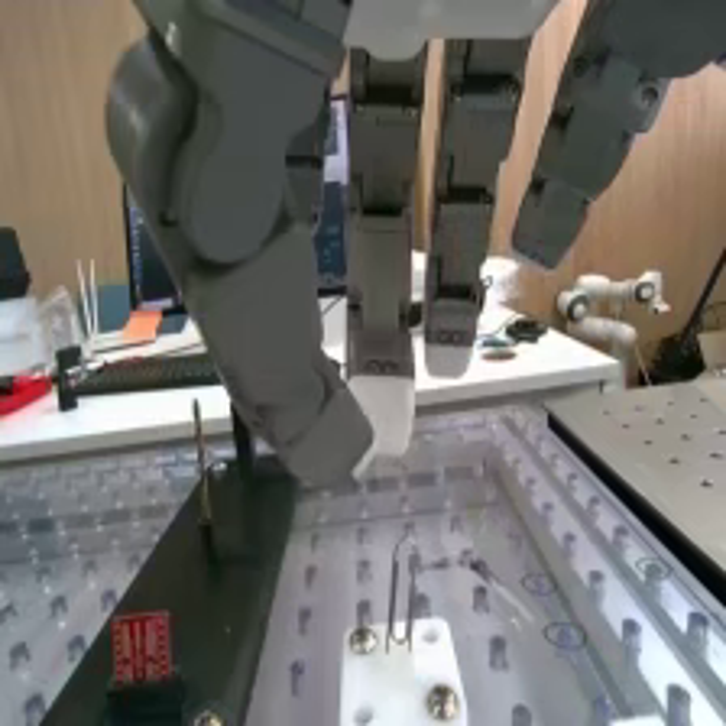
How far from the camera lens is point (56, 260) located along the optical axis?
2565 millimetres

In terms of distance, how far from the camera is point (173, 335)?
127.0cm

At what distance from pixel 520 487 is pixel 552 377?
1.435ft

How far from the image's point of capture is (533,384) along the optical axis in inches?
25.55

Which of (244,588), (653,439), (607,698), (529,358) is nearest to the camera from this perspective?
(607,698)

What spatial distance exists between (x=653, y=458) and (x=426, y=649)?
0.640 feet

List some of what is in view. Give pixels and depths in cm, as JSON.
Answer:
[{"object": "paper clip", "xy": [397, 597], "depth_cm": 18.9}, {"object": "white block", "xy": [403, 685], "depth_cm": 14.3}]

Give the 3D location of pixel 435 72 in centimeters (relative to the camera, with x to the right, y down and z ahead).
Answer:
(35.3, -112.6, 228.7)

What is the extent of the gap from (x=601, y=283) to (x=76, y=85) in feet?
9.788

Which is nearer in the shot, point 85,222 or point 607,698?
point 607,698

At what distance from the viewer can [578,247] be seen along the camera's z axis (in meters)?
2.504

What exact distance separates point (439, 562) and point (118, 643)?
0.131 meters

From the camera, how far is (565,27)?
235.1 centimetres

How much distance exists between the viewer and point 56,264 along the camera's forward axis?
8.424 feet

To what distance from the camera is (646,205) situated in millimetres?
2543

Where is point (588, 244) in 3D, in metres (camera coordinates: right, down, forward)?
(1.255, -0.501, 2.514)

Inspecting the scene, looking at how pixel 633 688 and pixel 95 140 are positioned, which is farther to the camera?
pixel 95 140

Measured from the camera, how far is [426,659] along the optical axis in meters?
0.151
